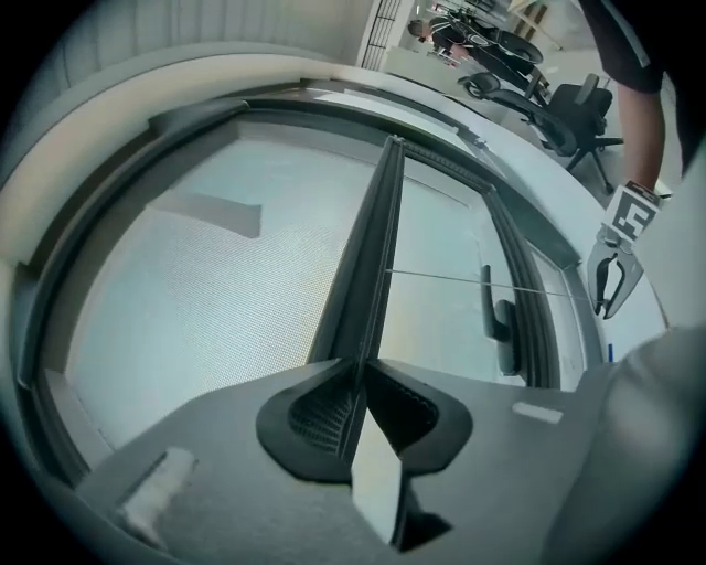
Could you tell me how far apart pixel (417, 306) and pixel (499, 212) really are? 35.2 centimeters
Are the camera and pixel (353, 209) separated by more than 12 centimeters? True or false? true
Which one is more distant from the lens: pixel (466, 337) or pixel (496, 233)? pixel (496, 233)
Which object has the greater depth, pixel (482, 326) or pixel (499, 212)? pixel (499, 212)
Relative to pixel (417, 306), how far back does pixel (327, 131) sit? 11.9 centimeters
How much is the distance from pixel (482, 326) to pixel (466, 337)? 4.5 centimeters
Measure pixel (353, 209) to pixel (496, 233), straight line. 33.0 centimeters
